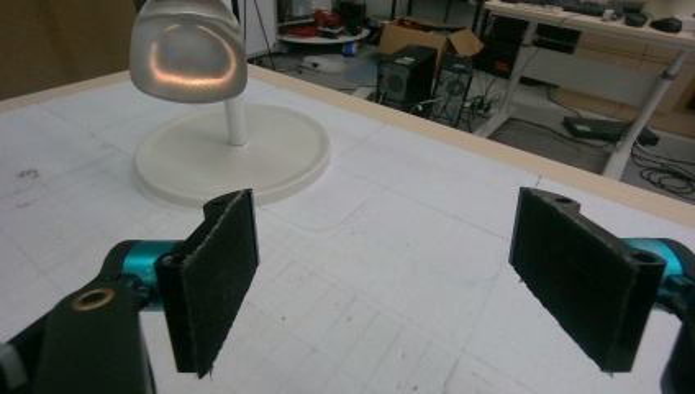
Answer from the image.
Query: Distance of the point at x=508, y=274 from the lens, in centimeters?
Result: ~28.1 cm
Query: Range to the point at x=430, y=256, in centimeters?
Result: ~29.3 cm
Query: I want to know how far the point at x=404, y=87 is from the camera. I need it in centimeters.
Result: ~171.5 cm
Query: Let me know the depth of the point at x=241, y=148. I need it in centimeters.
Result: ~39.1 cm
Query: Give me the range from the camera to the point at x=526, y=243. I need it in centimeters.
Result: ~9.7 cm
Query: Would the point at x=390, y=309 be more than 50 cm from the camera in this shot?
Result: nope
